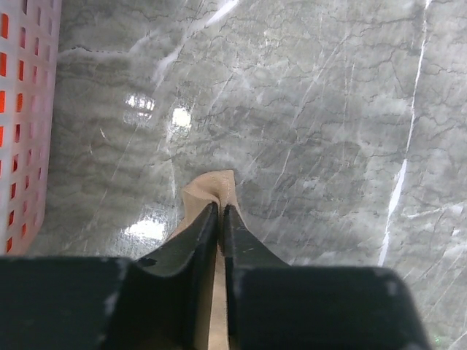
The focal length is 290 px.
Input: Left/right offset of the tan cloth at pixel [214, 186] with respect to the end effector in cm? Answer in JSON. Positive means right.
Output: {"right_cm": -0.3}
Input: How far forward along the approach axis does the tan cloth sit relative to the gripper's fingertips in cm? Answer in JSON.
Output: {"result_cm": 1.1}
